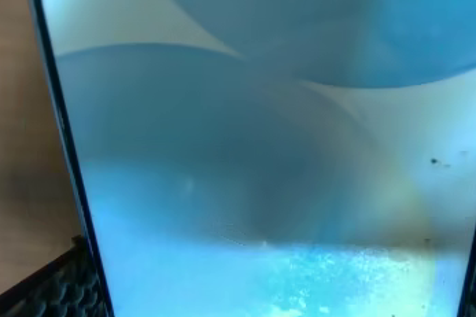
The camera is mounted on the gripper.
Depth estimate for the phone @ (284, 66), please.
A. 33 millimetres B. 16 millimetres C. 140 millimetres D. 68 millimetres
D
